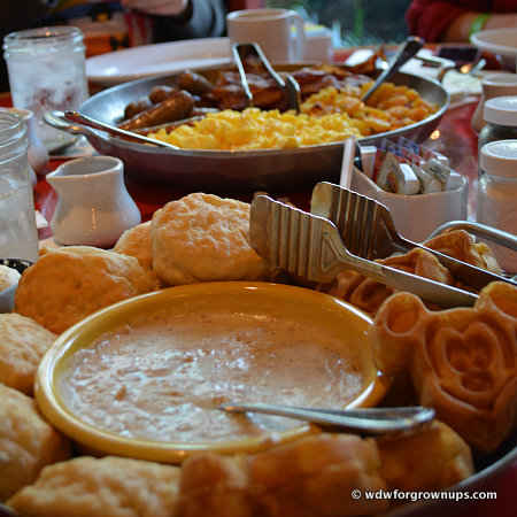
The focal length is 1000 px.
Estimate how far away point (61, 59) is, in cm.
99.7
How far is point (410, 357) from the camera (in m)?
0.446
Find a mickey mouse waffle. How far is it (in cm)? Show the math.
Pixel: (414, 264)
Edges: (317, 290), (487, 246)
Apparent size = √((487 - 317)² + (290 - 246)²) = 176 px
Real size ≈ 9.3 cm
Distance = focal length · real size / apparent size = 1000 · 9.3 / 176 = 52.8 cm
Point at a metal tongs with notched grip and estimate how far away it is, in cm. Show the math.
Pixel: (330, 253)
Edges: (249, 221), (470, 306)
Apparent size = √((470 - 249)² + (306 - 221)²) = 237 px
Real size ≈ 12.4 cm
Distance = focal length · real size / apparent size = 1000 · 12.4 / 237 = 52.3 cm
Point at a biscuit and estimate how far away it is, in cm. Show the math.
Pixel: (77, 285)
Edges: (15, 299), (144, 270)
Apparent size = √((144 - 15)² + (299 - 270)²) = 132 px
Real size ≈ 6.9 cm
Distance = focal length · real size / apparent size = 1000 · 6.9 / 132 = 52.3 cm
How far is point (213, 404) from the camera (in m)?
0.454
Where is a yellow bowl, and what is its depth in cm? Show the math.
Pixel: (205, 302)
Edges: (36, 392), (370, 323)
Apparent size = √((370 - 36)² + (392 - 323)²) = 341 px
Real size ≈ 17.0 cm
Distance = focal length · real size / apparent size = 1000 · 17.0 / 341 = 49.9 cm
